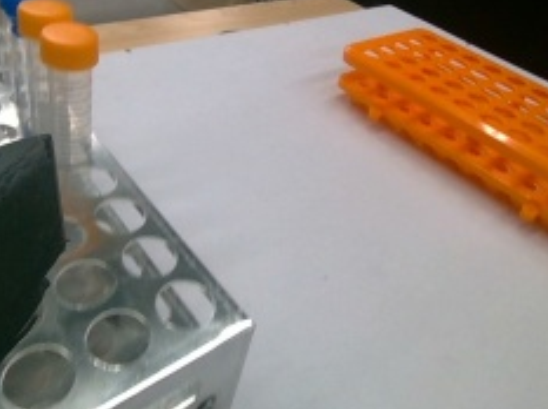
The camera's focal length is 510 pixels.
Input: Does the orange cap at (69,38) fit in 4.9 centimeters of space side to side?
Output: Yes
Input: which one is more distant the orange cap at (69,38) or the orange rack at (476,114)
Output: The orange rack
